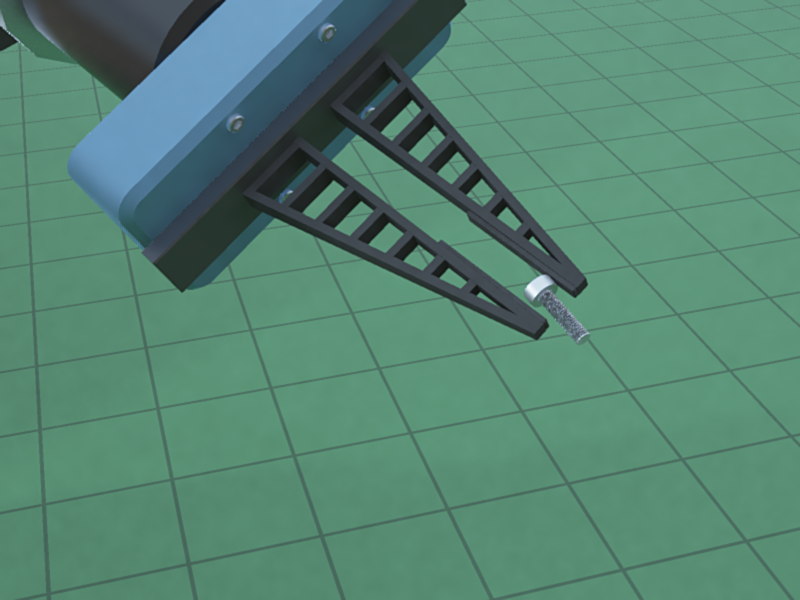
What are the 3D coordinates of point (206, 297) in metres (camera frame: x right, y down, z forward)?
(-0.100, -0.001, 0.614)

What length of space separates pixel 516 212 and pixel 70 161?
116mm

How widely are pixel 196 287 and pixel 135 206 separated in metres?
0.043

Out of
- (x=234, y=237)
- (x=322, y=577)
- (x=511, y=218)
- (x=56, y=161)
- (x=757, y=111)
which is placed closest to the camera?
(x=234, y=237)

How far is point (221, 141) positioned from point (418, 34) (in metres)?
0.065

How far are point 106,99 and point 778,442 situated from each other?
0.548 m

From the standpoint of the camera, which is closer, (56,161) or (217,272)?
(217,272)

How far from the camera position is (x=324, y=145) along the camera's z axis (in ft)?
1.076

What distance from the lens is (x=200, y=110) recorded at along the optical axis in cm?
30.2

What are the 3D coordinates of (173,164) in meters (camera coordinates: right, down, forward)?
(-0.057, -0.034, 0.299)

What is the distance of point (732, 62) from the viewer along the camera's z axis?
0.891m

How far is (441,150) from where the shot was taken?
0.305 metres

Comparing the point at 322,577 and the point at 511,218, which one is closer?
the point at 322,577

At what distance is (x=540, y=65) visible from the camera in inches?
35.18

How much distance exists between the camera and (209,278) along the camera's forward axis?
13.22 inches

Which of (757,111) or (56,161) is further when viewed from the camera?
(757,111)

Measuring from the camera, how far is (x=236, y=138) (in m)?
0.310

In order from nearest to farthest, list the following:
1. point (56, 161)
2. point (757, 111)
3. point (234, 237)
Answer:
point (234, 237) → point (56, 161) → point (757, 111)

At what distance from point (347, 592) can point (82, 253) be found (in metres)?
0.303

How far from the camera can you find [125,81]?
33.2cm

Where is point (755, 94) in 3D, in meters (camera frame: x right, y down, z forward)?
(0.250, -0.145, 0.837)

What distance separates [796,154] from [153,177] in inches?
21.75

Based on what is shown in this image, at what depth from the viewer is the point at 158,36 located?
1.041ft
